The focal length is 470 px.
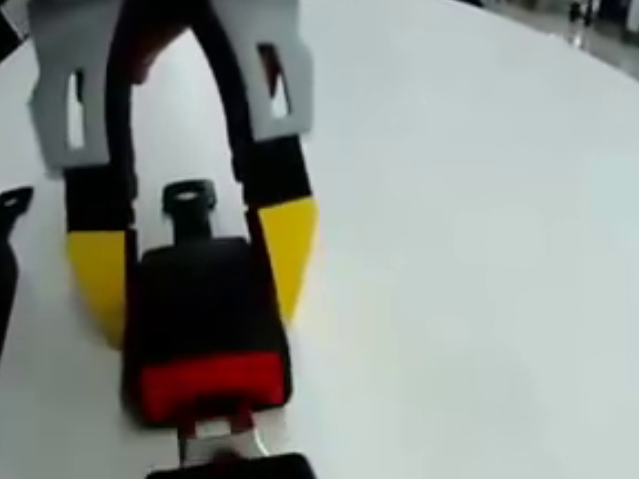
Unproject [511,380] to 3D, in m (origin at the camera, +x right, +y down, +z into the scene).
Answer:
(0.078, 0.052, 0.171)

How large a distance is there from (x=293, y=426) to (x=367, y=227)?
12.3cm

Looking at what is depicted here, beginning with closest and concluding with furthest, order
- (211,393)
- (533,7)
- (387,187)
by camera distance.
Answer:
(211,393) < (387,187) < (533,7)

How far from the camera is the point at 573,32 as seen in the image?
184.82 inches

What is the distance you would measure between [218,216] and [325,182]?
0.227 ft

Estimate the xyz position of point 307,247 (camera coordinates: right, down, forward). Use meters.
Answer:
(-0.004, 0.003, 0.165)

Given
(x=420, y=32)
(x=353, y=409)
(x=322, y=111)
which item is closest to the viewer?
(x=353, y=409)

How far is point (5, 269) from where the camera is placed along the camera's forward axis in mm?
170

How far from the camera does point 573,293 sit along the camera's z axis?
218mm

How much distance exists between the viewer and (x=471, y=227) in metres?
0.254

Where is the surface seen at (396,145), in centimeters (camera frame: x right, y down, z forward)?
(5.6, -6.8, 33.0)

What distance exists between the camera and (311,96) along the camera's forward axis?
0.517 ft

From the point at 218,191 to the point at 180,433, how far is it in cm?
15.7

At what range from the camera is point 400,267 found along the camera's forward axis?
219mm

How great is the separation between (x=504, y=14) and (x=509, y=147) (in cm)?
565.7

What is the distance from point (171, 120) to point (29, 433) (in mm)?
273

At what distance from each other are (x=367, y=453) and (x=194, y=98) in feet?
1.110

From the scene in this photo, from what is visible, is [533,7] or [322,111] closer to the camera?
[322,111]

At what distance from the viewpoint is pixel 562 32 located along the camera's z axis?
15.547ft

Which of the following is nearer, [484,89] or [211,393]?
[211,393]

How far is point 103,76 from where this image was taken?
134 mm

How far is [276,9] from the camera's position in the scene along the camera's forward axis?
0.474 feet
